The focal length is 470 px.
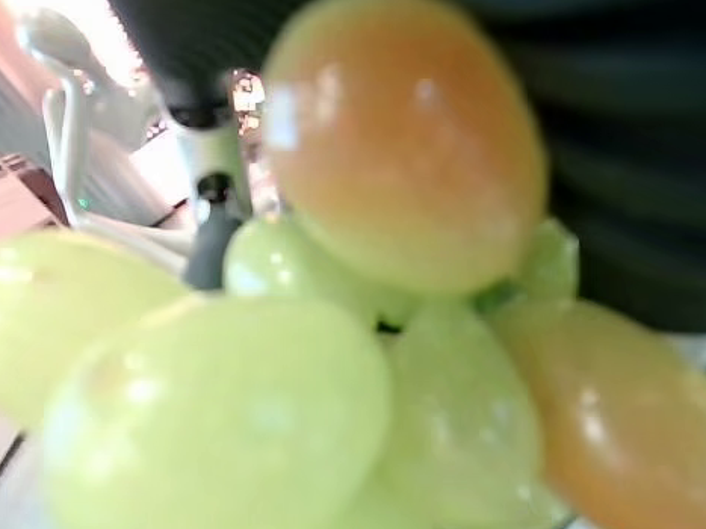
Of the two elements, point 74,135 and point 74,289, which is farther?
point 74,135

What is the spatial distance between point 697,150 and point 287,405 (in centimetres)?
6.2

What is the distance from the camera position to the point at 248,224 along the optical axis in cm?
9.9

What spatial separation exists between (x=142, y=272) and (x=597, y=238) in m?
0.075

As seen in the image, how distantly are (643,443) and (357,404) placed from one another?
0.162 ft

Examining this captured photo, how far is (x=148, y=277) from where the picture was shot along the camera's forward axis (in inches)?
3.29

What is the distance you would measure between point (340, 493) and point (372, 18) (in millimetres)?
68

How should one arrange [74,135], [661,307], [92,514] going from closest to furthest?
[92,514] → [661,307] → [74,135]

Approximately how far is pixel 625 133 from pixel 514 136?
0.015m

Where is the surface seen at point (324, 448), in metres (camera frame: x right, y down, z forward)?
(-0.004, 0.028, 0.070)

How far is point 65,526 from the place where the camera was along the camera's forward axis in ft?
0.195

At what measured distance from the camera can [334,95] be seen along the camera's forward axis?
70 mm

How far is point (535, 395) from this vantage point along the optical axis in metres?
0.084

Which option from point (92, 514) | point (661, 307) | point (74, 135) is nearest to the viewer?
point (92, 514)

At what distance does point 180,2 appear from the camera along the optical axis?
7.9 centimetres

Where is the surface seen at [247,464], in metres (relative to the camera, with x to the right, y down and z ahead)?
(-0.015, 0.028, 0.063)

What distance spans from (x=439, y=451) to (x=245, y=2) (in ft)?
0.257

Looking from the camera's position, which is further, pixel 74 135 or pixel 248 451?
pixel 74 135

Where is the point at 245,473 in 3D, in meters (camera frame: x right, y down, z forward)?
(-0.015, 0.030, 0.063)

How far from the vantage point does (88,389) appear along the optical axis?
6.6cm

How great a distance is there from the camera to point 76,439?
0.063 m

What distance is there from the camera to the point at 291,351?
0.074 metres

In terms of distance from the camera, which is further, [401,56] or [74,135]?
[74,135]
